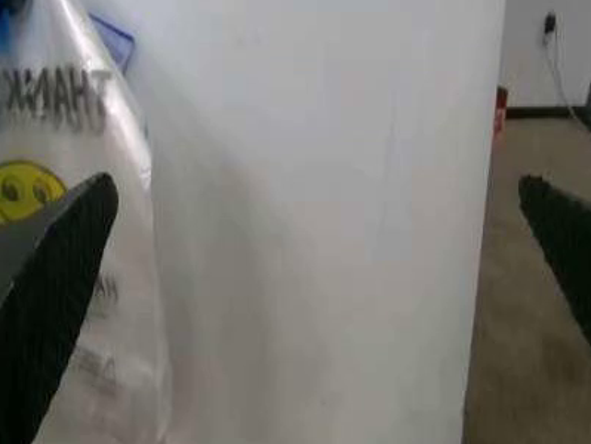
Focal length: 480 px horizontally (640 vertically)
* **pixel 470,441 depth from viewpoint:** 81.5 centimeters
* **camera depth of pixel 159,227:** 52.4 centimeters
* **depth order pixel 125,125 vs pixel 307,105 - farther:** pixel 307,105
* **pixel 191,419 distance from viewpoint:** 59.0 centimeters
